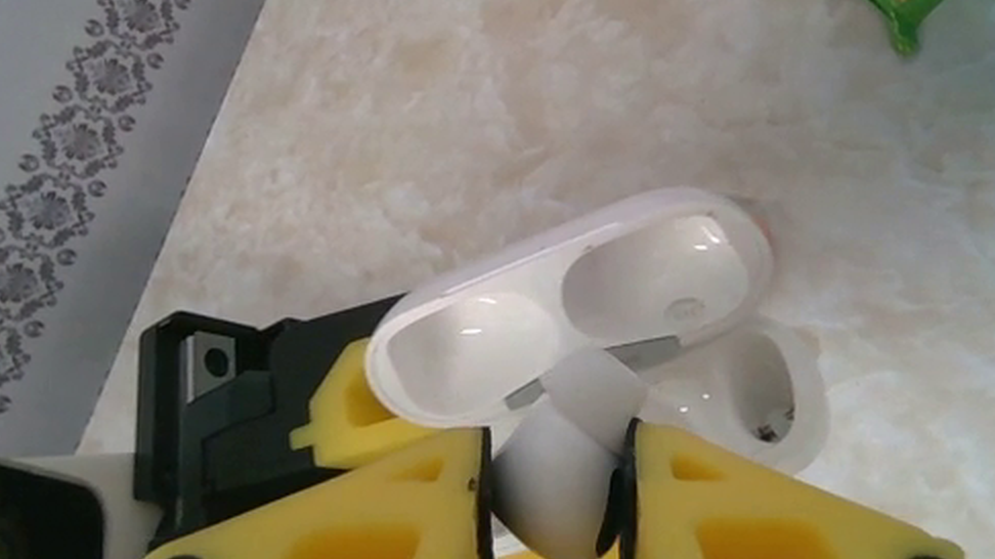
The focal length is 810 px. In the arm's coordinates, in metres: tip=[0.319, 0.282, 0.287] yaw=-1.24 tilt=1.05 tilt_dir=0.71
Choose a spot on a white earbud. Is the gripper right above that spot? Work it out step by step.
White earbud: at (559, 476)
Spot straight below the gripper: (560, 470)
Offset right in the picture ≈ 0.003 m
Offset up in the picture ≈ -0.002 m
Picture right, in the arm's axes = (cos(yaw), sin(yaw)) = (cos(-1.24), sin(-1.24)) = (0.325, -0.946)
Picture up, in the arm's axes = (-sin(yaw), cos(yaw)) = (0.946, 0.325)
Move = offset right * picture right + offset up * picture up = 0.003 * (0.325, -0.946) + (-0.002) * (0.946, 0.325) = (-0.001, -0.003) m
New position = tip + move = (0.319, 0.282) + (-0.001, -0.003) = (0.318, 0.279) m
Distance to move = sqrt((-0.001)^2 + (-0.003)^2) = 0.003 m
Lined up (within 0.02 m)? 0.003 < 0.02, so yes
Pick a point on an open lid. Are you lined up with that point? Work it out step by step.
Open lid: at (576, 291)
Spot straight below the gripper: (560, 470)
Offset right in the picture ≈ -0.002 m
Offset up in the picture ≈ 0.024 m
Picture right, in the arm's axes = (cos(yaw), sin(yaw)) = (cos(-1.24), sin(-1.24)) = (0.325, -0.946)
Picture up, in the arm's axes = (-sin(yaw), cos(yaw)) = (0.946, 0.325)
Move = offset right * picture right + offset up * picture up = -0.002 * (0.325, -0.946) + 0.024 * (0.946, 0.325) = (0.022, 0.010) m
New position = tip + move = (0.319, 0.282) + (0.022, 0.010) = (0.341, 0.292) m
Distance to move = sqrt(0.022^2 + 0.010^2) = 0.024 m
Lined up (within 0.02 m)? 0.024 >= 0.02, so no
